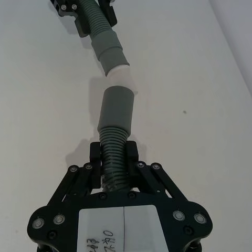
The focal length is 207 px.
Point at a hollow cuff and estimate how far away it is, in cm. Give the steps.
Location: (118, 108)
Edge pixels: (101, 107), (132, 112)
Apparent size = √((132 - 101)² + (112 - 107)²) = 31 px
True size ≈ 2.7 cm
Distance from the camera = focal length × true size / apparent size = 207 × 2.7 / 31 = 18.0 cm
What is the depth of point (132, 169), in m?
0.149
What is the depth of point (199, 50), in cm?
29.8
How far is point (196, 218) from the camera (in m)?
0.103
